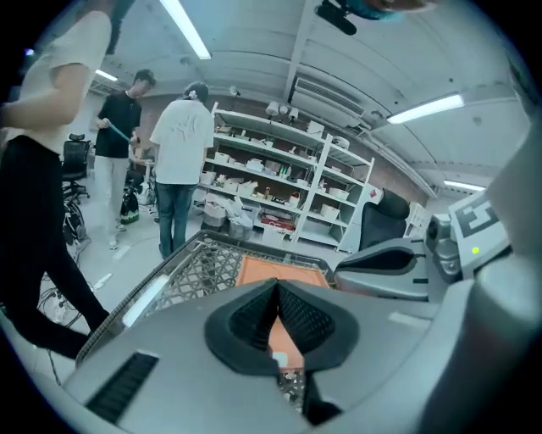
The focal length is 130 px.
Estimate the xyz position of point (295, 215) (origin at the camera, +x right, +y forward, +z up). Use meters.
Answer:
(0.477, 2.510, -0.013)

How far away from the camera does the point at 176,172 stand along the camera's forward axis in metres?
0.786

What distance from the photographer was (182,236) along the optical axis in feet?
3.376

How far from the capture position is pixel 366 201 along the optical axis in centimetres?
208.2

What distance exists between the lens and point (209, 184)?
6.266 feet

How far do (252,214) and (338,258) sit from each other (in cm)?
171.5

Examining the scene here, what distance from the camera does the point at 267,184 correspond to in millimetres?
2447

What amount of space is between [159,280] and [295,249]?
193.1 centimetres

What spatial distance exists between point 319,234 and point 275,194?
4.080ft

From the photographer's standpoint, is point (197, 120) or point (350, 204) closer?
point (197, 120)

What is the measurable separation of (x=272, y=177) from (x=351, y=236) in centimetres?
191.5

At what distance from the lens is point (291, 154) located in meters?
1.849

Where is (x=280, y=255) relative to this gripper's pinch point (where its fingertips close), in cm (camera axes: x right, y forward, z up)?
(3.2, 45.6, -13.2)

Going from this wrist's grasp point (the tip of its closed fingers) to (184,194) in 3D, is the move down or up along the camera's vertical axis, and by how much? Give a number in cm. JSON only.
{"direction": "up", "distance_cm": 22.5}

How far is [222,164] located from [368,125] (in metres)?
2.866

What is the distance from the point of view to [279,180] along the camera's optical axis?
197.9 cm

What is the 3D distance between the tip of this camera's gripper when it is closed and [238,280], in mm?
190

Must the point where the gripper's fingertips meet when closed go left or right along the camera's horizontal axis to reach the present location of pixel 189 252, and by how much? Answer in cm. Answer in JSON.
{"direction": "left", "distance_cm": 30.2}

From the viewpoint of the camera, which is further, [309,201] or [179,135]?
[309,201]

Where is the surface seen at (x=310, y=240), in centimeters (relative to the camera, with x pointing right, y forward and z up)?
(78.0, 250.7, -51.5)

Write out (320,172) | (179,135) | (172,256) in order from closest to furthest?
1. (172,256)
2. (179,135)
3. (320,172)

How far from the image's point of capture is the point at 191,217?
194.3 cm

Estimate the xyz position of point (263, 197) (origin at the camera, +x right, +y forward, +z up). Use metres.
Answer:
(-0.138, 2.111, 0.288)

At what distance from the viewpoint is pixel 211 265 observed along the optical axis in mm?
384

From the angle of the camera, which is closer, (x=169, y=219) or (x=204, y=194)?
(x=169, y=219)

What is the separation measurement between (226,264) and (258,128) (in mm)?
2401

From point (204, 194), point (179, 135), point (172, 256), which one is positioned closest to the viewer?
point (172, 256)
